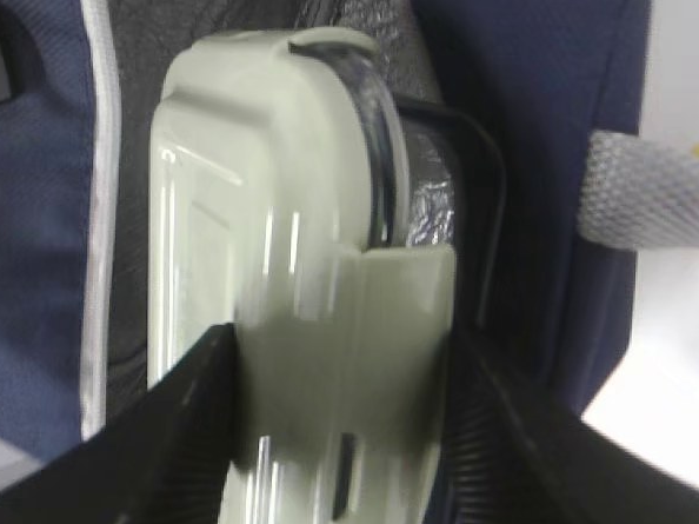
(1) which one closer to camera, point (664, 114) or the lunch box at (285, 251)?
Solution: The lunch box at (285, 251) is closest.
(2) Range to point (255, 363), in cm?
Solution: 10.6 centimeters.
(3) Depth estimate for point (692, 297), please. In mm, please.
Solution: Depth: 247 millimeters.
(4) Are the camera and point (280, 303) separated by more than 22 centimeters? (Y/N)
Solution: N
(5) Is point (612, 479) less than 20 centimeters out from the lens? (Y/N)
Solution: Y
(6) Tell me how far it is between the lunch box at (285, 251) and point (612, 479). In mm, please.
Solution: Somewhere around 57 millimeters.
